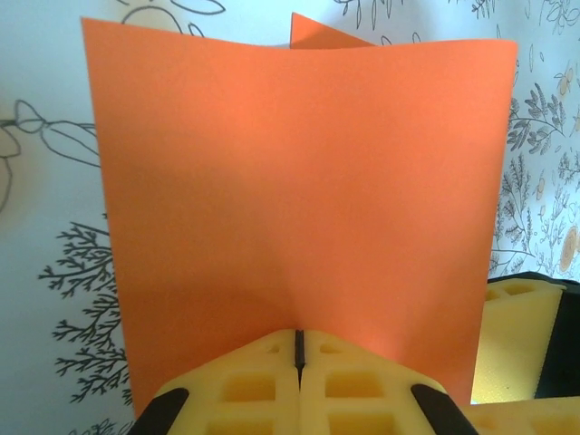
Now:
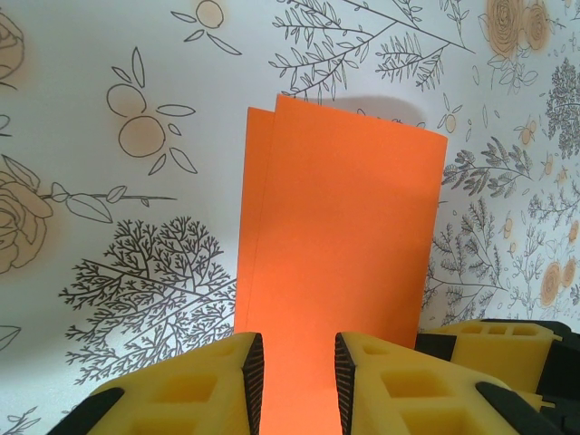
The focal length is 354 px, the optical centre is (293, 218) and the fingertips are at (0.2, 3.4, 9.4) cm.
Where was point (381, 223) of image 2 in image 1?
[439, 176]
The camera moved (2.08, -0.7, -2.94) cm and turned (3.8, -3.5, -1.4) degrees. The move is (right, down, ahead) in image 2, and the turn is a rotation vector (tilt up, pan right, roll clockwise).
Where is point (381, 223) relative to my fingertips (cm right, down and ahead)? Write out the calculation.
Same point in image 1: (439, 176)
Lens distortion: small
Without the rotation = (439, 176) rotated by (-3.8, 3.5, 1.4) degrees = (465, 203)
Disparity in x = 465 − 381 = 84 px
Pixels from centre = 465 − 293 = 172 px
Depth = (focal length × move right − pixels from centre × move ahead) ÷ disparity = (354 × 2.08 − 172 × (-2.94)) ÷ 84 = (736.32 − (-505.68)) ÷ 84 = 1242 ÷ 84 = 14.8 cm
Right of the camera = (x − centre x) × depth ÷ focal length = (381 − 293) × 14.8 ÷ 354 = 3.7 cm
Down from the camera = (y − centre y) × depth ÷ focal length = (223 − 218) × 14.8 ÷ 354 = 0.2 cm
From the fingertips = (right, down, depth) − fingertips = (3.7, 0.2, 14.8) − (0.2, 3.4, 9.4) = (3.5, -3.2, 5.4) cm
Between the fingers? no
